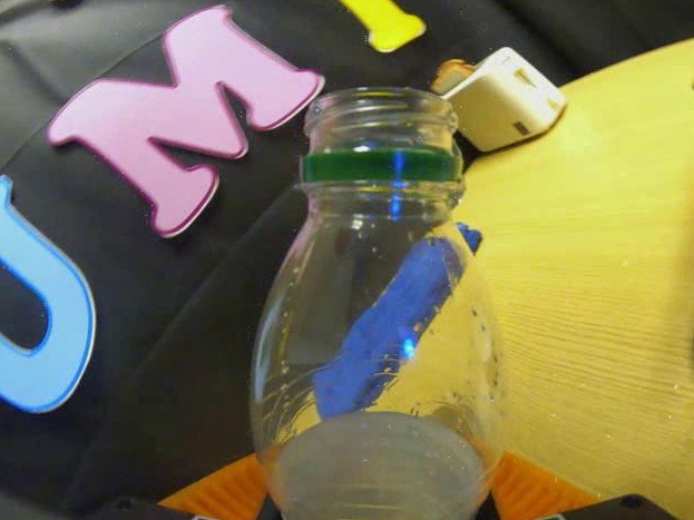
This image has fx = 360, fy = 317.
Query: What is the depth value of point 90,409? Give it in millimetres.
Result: Estimated at 390 millimetres.
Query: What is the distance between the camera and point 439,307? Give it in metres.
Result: Looks like 0.067 metres.
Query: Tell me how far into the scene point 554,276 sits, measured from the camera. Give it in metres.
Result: Maybe 0.316 metres.
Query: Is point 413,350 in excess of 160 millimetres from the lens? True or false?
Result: False
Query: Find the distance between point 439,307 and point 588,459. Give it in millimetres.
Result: They're about 216 millimetres apart.
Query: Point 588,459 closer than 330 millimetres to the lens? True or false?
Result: True
